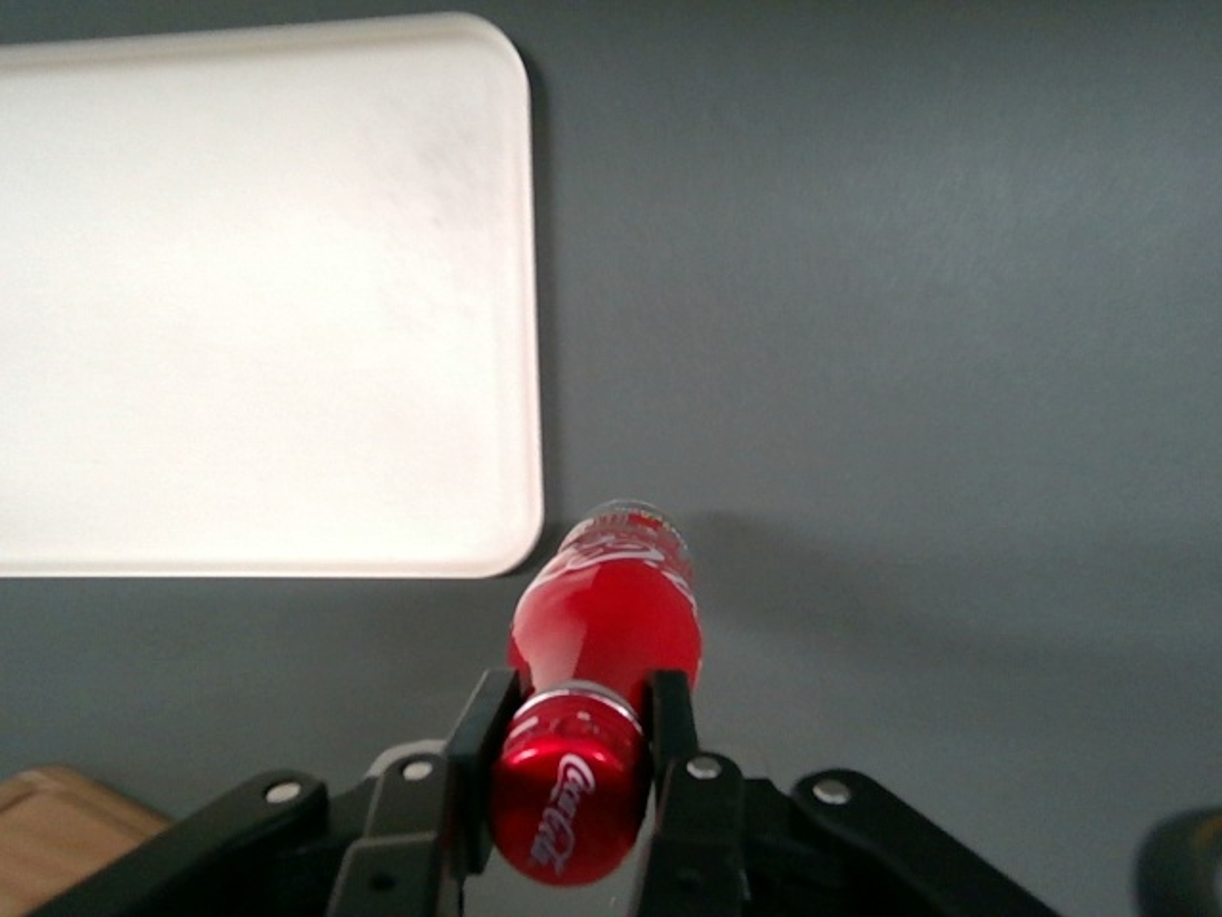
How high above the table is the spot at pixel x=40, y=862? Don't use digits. two inches
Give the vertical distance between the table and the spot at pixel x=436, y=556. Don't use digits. zero inches
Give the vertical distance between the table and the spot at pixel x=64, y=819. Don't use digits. one inch
